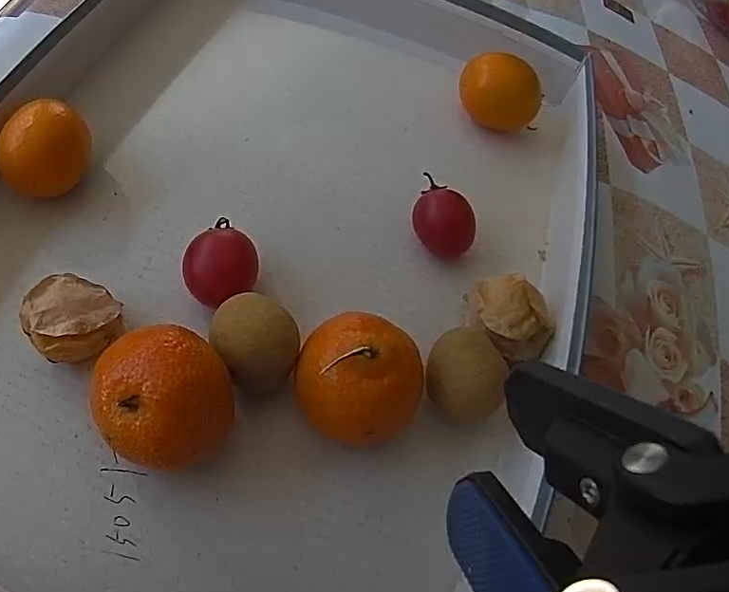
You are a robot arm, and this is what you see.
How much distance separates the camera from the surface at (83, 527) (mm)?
~138mm
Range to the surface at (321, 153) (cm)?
~21.8cm
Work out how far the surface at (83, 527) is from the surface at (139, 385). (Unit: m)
~0.049m
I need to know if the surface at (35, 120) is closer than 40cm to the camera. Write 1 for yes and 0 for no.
1
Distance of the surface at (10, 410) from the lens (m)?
~0.147m
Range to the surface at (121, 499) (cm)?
~14.4cm
